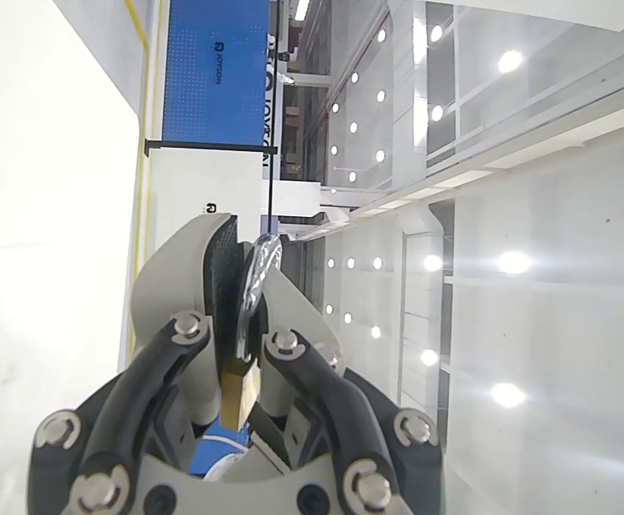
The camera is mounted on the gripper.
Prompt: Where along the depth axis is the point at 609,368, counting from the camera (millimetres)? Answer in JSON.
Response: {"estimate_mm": 5521}

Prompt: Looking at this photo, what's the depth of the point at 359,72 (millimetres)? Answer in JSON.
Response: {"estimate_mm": 8697}

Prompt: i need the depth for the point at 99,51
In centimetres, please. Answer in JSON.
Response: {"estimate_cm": 190.1}

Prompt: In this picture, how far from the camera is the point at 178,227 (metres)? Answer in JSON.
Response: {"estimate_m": 3.202}

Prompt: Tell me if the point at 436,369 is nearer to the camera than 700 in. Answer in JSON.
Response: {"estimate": true}

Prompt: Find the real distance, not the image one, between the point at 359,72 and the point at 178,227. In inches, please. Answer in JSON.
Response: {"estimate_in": 284.6}

